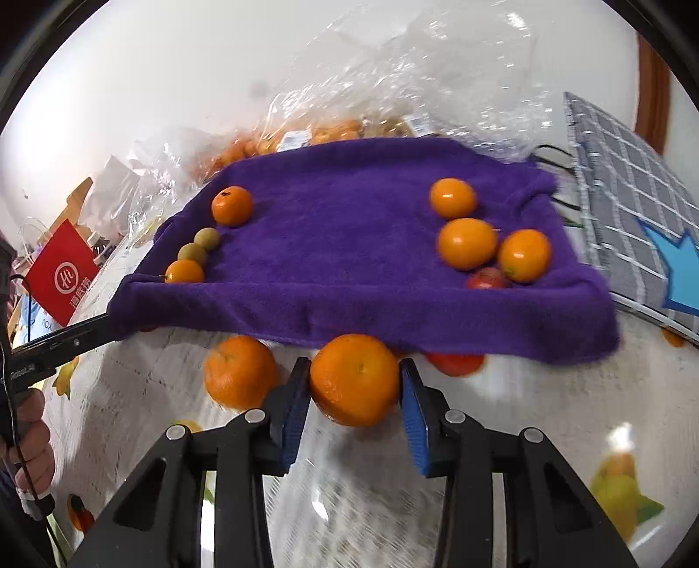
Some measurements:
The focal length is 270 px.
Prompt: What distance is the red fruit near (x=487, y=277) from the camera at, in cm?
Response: 13.1 cm

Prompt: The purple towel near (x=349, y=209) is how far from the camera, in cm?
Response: 22.3 cm

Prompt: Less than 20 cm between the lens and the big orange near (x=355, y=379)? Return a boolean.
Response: true

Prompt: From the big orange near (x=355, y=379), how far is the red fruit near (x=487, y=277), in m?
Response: 0.088 m

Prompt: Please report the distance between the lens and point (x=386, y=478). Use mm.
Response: 101 mm

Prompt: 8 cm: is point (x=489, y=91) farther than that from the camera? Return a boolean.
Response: true

